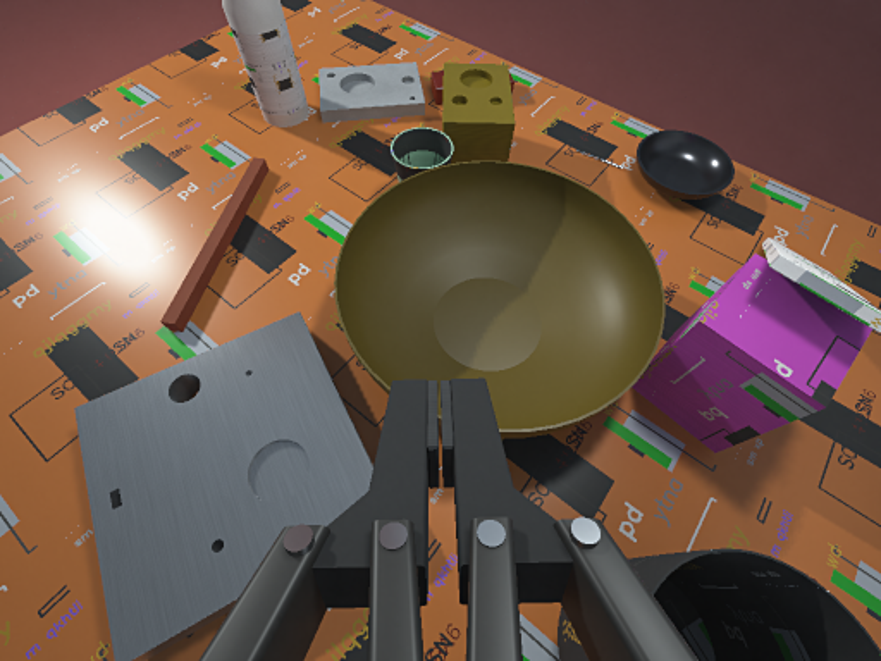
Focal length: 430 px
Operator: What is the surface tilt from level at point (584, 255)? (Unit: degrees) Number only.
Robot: 42
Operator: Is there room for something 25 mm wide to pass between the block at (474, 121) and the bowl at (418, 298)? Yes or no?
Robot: Yes.
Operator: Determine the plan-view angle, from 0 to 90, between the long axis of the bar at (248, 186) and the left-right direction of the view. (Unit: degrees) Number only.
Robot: 80
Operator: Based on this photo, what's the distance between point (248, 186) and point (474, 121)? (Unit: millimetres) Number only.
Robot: 238
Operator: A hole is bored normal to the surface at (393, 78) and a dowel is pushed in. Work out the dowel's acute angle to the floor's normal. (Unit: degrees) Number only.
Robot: 1
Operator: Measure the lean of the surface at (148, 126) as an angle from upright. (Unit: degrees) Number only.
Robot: 90
